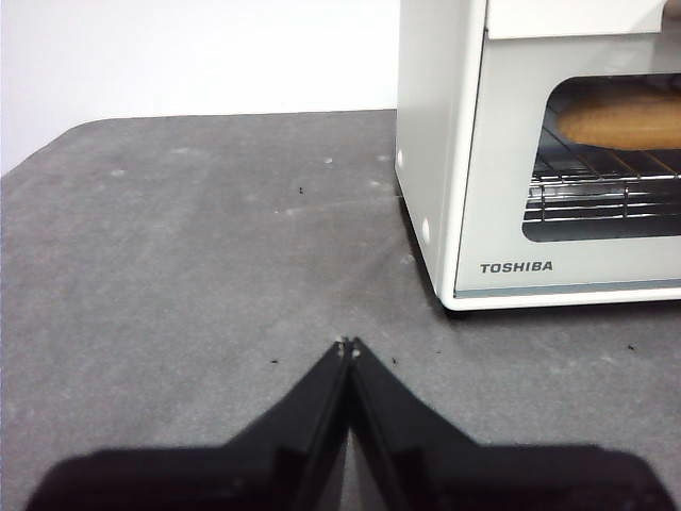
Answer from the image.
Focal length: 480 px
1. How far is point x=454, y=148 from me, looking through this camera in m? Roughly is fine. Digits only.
0.24
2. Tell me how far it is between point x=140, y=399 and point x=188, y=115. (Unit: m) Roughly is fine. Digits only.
0.54
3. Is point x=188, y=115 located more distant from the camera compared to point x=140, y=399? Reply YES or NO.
YES
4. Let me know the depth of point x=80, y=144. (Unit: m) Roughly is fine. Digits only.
0.62
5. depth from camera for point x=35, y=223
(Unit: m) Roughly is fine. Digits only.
0.44
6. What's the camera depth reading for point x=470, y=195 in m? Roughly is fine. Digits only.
0.25
